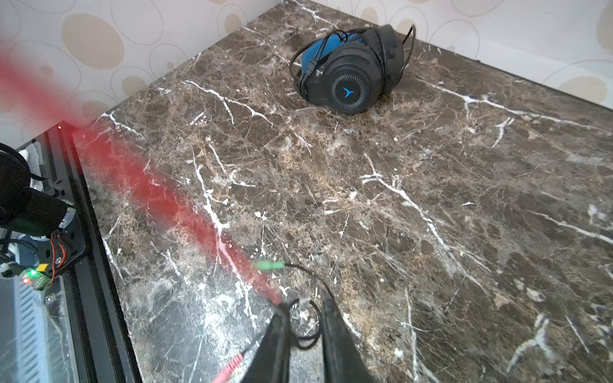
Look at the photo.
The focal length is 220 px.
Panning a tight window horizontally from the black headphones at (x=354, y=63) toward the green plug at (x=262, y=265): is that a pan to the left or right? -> Left
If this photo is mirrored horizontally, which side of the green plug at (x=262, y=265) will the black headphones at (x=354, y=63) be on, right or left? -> Left
